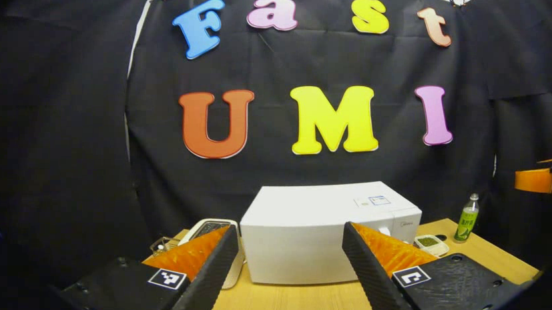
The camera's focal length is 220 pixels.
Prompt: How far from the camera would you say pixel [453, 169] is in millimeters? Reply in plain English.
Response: About 701 millimeters from the camera.

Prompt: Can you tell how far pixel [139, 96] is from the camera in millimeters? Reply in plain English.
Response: Estimated at 726 millimeters.

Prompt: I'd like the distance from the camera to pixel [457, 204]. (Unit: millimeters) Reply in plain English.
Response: Depth: 696 millimeters.

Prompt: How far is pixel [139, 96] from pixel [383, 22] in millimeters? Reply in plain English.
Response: Straight line: 1132 millimeters.

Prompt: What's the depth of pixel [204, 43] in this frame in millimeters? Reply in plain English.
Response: About 740 millimeters from the camera.

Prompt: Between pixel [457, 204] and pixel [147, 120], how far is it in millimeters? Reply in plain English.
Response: 1412 millimeters

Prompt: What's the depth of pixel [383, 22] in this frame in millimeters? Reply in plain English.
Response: Approximately 691 millimeters.

